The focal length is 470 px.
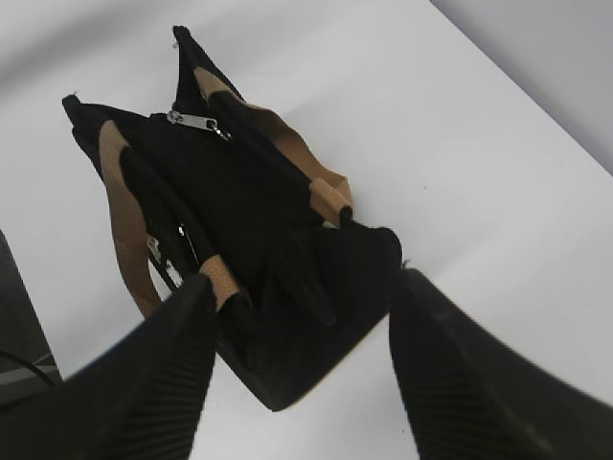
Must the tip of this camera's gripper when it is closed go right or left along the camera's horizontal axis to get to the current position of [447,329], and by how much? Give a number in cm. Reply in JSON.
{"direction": "right", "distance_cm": 2.7}

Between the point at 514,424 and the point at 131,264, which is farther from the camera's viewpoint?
the point at 131,264

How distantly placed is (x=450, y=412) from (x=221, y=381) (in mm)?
416

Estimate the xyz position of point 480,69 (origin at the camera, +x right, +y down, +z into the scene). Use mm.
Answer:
(205, -171, 566)

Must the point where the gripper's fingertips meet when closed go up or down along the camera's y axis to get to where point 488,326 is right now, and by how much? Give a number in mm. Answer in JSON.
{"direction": "down", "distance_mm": 85}

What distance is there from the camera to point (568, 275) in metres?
0.47

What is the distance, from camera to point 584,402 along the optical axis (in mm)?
67

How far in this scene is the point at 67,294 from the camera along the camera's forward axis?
0.51 m

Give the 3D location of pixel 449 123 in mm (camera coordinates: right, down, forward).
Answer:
(162, -103, 543)

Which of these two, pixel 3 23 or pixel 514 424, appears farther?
pixel 3 23

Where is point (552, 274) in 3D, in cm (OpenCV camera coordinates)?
(24.3, 6.2, 47.3)

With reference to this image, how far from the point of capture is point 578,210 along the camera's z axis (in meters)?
0.49

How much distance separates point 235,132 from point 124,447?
27.5cm

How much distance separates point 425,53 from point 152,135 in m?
0.39

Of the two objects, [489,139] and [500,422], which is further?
[489,139]

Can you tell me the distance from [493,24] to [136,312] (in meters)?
0.54

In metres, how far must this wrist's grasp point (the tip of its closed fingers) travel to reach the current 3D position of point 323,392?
0.36

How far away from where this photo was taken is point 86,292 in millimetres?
507

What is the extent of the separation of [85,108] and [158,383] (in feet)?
0.99

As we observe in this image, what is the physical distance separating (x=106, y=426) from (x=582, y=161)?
563mm

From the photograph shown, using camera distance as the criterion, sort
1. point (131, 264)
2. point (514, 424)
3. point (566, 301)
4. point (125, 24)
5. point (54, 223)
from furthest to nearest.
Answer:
point (125, 24) → point (54, 223) → point (566, 301) → point (131, 264) → point (514, 424)

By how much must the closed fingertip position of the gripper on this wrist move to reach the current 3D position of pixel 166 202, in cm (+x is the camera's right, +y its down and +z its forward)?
(-9.8, -3.2, 20.7)

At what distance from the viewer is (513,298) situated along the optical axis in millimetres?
467

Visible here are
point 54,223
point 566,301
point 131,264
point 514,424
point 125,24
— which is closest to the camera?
point 514,424

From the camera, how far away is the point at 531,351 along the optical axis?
1.472ft

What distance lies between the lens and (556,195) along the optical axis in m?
0.50

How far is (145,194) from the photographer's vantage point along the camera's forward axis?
0.34 metres
